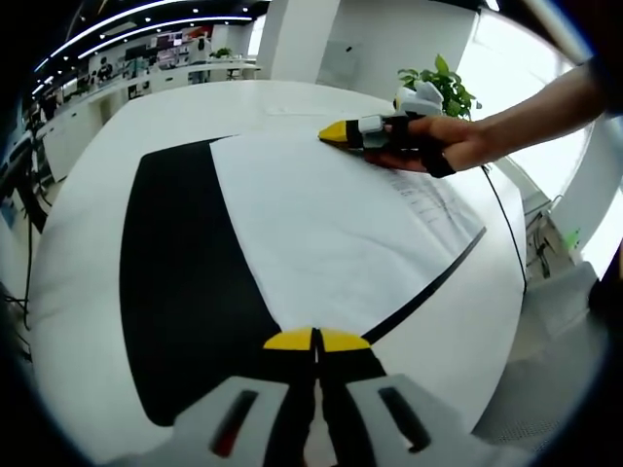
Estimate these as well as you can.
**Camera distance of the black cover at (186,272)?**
0.128 m

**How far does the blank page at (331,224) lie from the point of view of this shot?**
0.185 m

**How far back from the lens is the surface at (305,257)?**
0.157 m

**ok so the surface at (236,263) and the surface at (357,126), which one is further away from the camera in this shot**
The surface at (357,126)

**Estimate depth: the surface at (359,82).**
2.418 m

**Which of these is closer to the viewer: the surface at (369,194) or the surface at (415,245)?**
The surface at (415,245)

